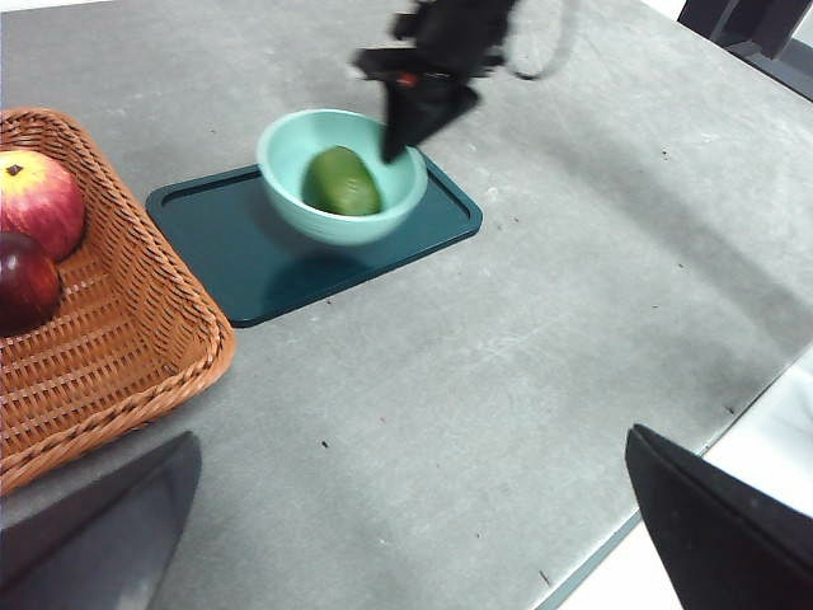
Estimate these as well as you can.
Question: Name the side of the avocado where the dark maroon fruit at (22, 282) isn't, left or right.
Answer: Right

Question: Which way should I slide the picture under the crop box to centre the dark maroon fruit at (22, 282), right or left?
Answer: Right

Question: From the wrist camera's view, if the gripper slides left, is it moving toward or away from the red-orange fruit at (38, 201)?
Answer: Toward

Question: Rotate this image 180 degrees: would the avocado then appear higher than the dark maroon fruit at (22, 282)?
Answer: No

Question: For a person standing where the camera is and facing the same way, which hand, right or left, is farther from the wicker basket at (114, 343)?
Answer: Right

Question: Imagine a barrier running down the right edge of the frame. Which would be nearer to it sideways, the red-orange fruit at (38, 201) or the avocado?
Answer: The avocado

